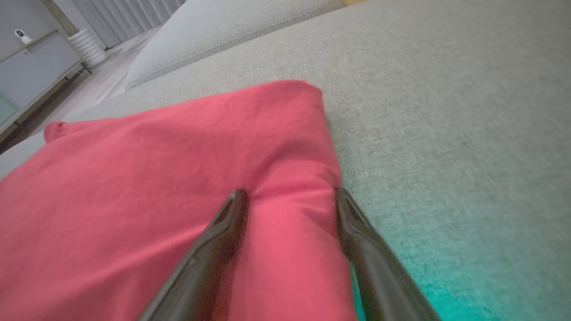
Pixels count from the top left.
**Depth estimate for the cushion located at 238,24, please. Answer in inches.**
Somewhere near 17.9 in.

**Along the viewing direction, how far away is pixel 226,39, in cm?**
Maybe 45.5 cm.

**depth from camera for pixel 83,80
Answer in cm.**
Around 229.2 cm.

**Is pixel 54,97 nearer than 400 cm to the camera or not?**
yes

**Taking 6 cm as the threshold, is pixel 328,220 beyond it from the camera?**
yes

